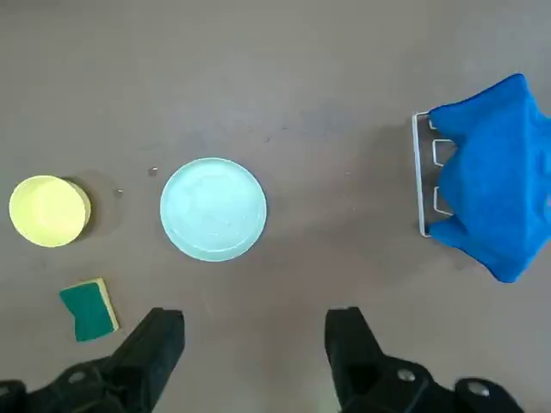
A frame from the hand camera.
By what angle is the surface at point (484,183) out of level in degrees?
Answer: 38
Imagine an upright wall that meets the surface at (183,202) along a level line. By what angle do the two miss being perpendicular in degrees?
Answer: 7
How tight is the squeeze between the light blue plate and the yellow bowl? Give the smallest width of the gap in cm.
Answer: 11.6
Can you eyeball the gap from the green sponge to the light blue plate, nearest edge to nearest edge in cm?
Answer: 14.8
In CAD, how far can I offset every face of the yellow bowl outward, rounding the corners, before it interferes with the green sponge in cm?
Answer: 7.4
